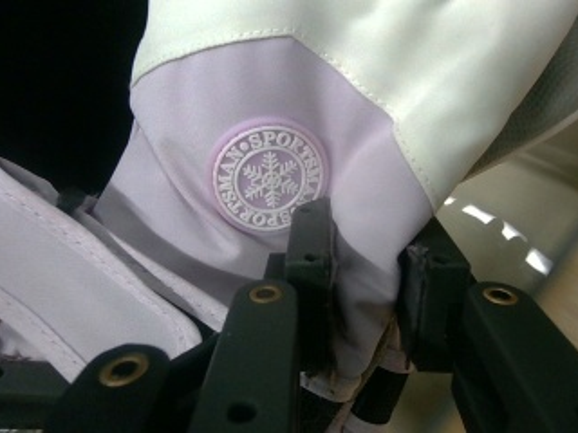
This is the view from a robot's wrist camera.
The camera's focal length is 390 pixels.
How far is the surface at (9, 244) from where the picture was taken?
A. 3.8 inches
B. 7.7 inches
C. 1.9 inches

A.

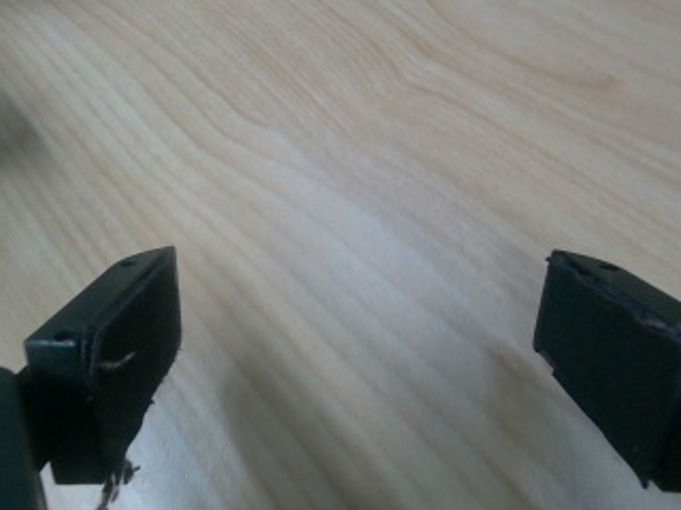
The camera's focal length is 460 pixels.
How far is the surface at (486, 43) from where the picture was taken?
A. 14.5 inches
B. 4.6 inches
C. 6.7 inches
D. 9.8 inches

C.

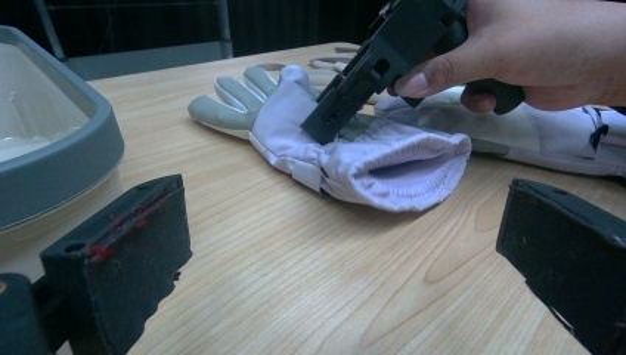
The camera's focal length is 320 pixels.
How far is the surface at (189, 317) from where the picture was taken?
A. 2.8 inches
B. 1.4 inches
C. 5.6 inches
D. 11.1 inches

C.

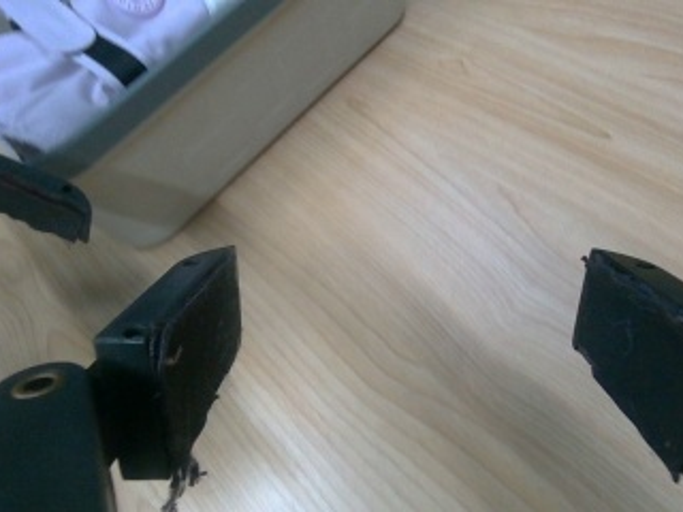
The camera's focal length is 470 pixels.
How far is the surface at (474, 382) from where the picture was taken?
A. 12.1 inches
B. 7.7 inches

B.

